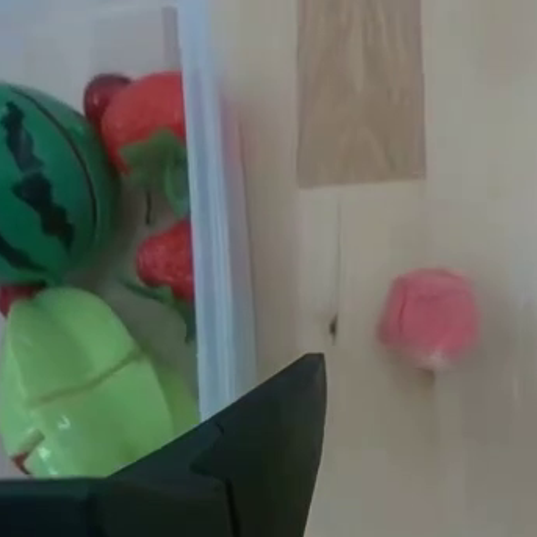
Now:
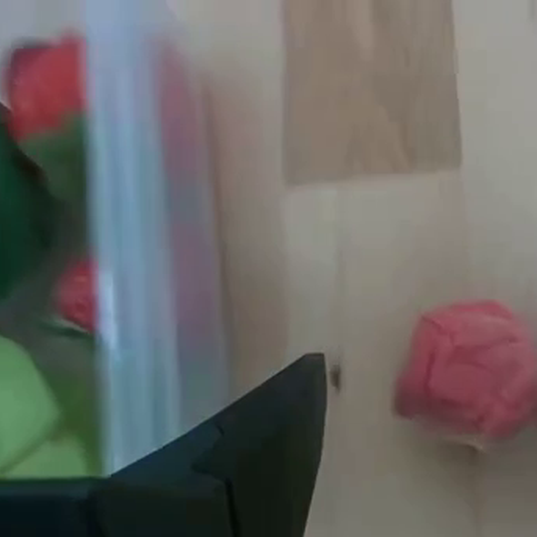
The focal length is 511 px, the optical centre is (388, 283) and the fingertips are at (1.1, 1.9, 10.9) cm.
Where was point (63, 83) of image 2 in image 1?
[145, 108]
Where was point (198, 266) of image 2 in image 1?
[234, 243]
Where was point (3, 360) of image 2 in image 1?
[90, 308]
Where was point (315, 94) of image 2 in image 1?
[321, 120]
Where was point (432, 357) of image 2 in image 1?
[403, 305]
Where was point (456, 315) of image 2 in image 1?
[420, 276]
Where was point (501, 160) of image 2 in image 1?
[454, 174]
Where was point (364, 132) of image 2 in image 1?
[357, 150]
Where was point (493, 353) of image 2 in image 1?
[446, 301]
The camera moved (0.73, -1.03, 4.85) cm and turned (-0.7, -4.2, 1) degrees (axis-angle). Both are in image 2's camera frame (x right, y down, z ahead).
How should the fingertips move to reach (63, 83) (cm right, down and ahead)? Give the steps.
Match in image 1: (145, 108)
Lens distortion: small
Without the rotation = (145, 108) rotated by (0.7, 4.2, -1) degrees = (186, 110)
Shift in x = 186 − 63 = 123 px
Pixels from centre = 186 − 388 = -202 px
Depth = (focal length × move right − pixels from centre × move ahead) ÷ shift = (511 × 0.73 − (-202) × 4.85) ÷ 123 = (373.03 − (-979.7)) ÷ 123 = 1352.73 ÷ 123 = 11.0 cm
Right of the camera = (x − centre x) × depth ÷ focal length = (63 − 388) × 11.0 ÷ 511 = -7.0 cm
Down from the camera = (y − centre y) × depth ÷ focal length = (83 − 283) × 11.0 ÷ 511 = -4.3 cm
Offset = (right, down, depth) − fingertips = (-7.0, -4.3, 11.0) − (1.1, 1.9, 10.9) = (-8.1, -6.2, 0.1) cm
Between the fingers? no
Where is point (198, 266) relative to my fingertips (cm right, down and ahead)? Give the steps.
Match in image 1: (234, 243)
Lens distortion: small
Without the rotation = (234, 243) rotated by (0.7, 4.2, -1) degrees = (273, 240)
Shift in x = 273 − 198 = 75 px
Pixels from centre = 273 − 388 = -115 px
Depth = (focal length × move right − pixels from centre × move ahead) ÷ shift = (511 × 0.73 − (-115) × 4.85) ÷ 75 = (373.03 − (-557.75)) ÷ 75 = 930.78 ÷ 75 = 12.4 cm
Right of the camera = (x − centre x) × depth ÷ focal length = (198 − 388) × 12.4 ÷ 511 = -4.6 cm
Down from the camera = (y − centre y) × depth ÷ focal length = (266 − 283) × 12.4 ÷ 511 = -0.4 cm
Offset = (right, down, depth) − fingertips = (-4.6, -0.4, 12.4) − (1.1, 1.9, 10.9) = (-5.7, -2.3, 1.5) cm
Between the fingers? no
